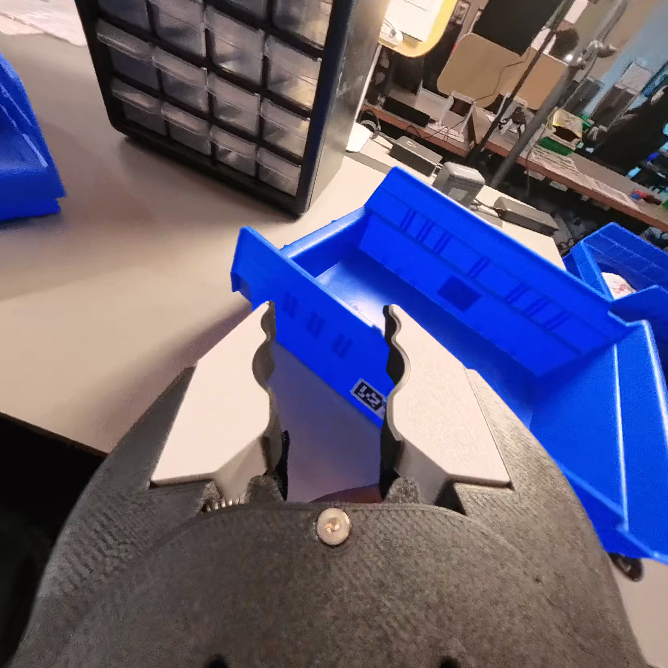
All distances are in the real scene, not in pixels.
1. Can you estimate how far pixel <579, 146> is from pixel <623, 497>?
4.255 m
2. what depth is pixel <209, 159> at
0.351 m
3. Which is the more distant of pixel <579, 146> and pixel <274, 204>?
Pixel <579, 146>
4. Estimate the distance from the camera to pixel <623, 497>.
0.163 m
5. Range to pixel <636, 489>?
0.163 m
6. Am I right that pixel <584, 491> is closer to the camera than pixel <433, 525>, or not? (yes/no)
No
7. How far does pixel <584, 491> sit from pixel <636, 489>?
0.057 m
